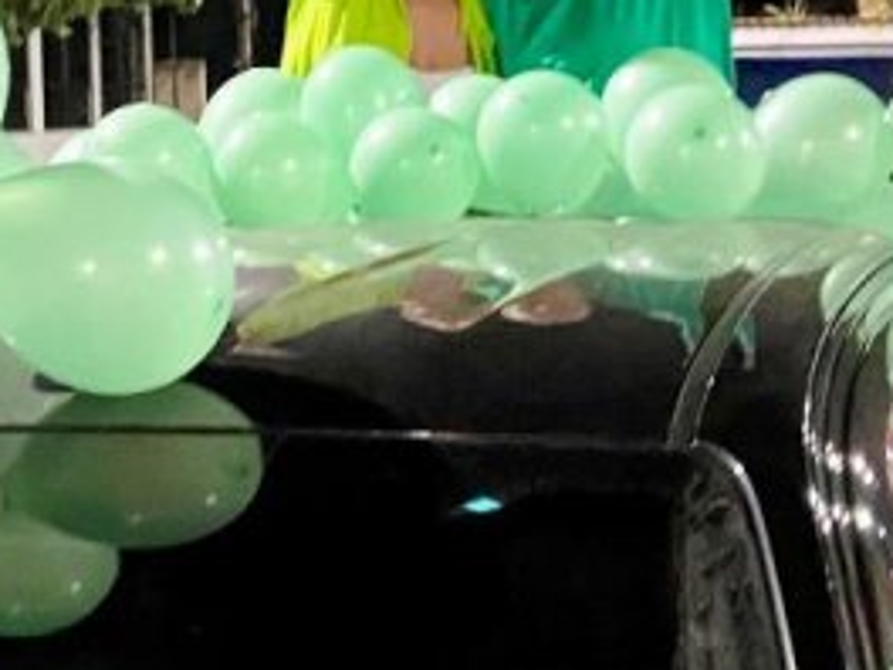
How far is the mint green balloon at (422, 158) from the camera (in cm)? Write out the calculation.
Edges: (349, 167), (478, 167)
Physical size ≈ 18.5 cm
Apparent size = 478 − 349 = 129 px
Focal length ≈ 2260 px
Depth = focal length × physical size ÷ apparent size = 2260 × 18.5 ÷ 129 = 324.1 cm
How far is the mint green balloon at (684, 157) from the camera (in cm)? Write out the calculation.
Edges: (621, 153), (767, 154)
Physical size ≈ 20.6 cm
Apparent size = √((767 − 621)² + (154 − 153)²) = 146 px
Depth = focal length × physical size ÷ apparent size = 2260 × 20.6 ÷ 146 = 318.9 cm
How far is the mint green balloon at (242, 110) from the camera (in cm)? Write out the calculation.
Edges: (201, 135), (296, 79)
Physical size ≈ 17.4 cm
Apparent size = √((296 − 201)² + (135 − 79)²) = 110 px
Depth = focal length × physical size ÷ apparent size = 2260 × 17.4 ÷ 110 = 357.5 cm
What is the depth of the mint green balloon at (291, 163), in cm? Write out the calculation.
Edges: (216, 172), (347, 173)
Physical size ≈ 18.4 cm
Apparent size = √((347 − 216)² + (173 − 172)²) = 131 px
Depth = focal length × physical size ÷ apparent size = 2260 × 18.4 ÷ 131 = 317.4 cm
